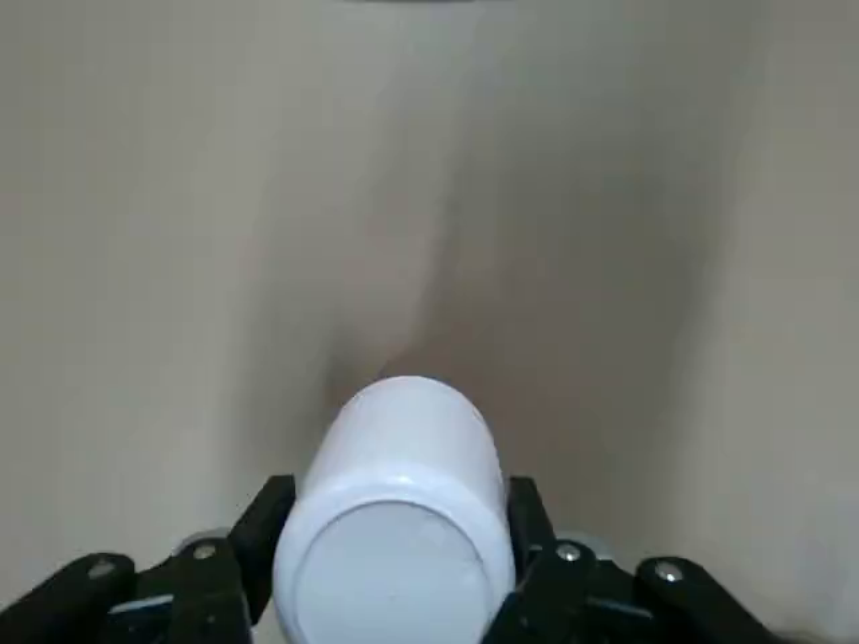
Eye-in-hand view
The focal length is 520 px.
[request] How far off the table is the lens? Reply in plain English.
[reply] The camera is at 10.0 in.
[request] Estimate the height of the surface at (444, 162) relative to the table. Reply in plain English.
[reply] Its height is 0.0 in.
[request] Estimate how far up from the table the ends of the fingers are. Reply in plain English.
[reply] The drop is 3.9 in.
